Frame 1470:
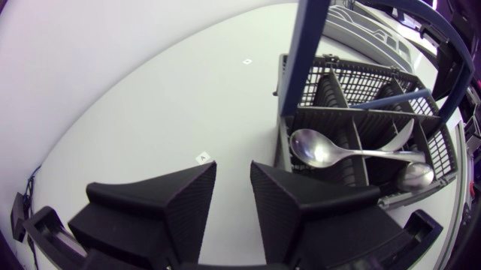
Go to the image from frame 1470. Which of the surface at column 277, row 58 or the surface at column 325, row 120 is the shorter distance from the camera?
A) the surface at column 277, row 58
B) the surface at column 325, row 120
B
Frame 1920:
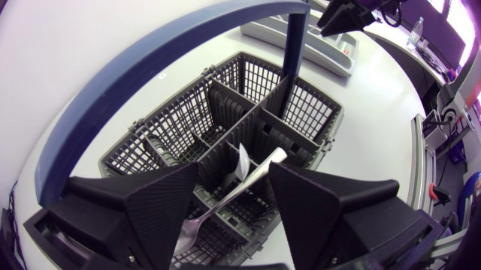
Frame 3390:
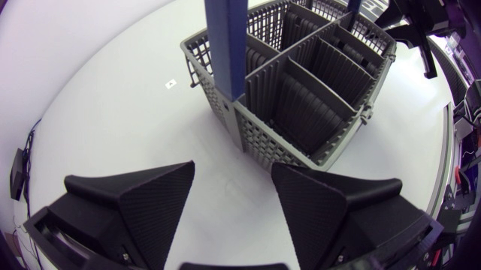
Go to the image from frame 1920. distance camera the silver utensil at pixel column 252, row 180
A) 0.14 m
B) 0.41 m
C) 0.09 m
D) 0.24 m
A
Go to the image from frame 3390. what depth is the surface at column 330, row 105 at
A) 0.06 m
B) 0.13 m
B
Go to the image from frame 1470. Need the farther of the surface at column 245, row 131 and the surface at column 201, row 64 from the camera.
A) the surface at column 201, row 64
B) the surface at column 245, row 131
A
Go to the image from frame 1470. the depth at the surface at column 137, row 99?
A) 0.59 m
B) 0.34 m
B
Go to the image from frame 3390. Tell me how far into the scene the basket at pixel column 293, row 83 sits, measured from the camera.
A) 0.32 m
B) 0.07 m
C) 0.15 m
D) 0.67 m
C
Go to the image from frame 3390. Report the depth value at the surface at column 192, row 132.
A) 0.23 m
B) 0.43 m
A
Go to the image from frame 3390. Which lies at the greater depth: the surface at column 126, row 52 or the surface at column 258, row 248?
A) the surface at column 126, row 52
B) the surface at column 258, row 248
A
